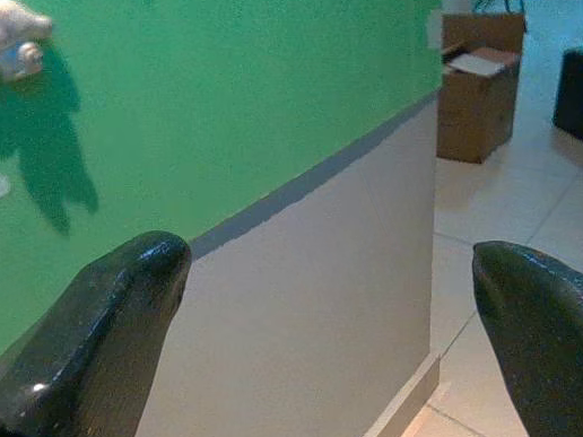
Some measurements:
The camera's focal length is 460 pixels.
The depth of pixel x=271, y=45 is 38.4 cm.
The camera sees pixel x=349, y=426 at a depth of 75.9 cm.
As for pixel x=525, y=267 and pixel x=188, y=118, the farther away is pixel x=188, y=118.
In this image, the depth of pixel x=116, y=145 is roughly 30.9 cm.
Relative to the camera, pixel x=269, y=337 sits at a depth of 51.3 cm.
The direct distance between pixel x=116, y=145 and pixel x=149, y=167 works out to 3.1 cm.
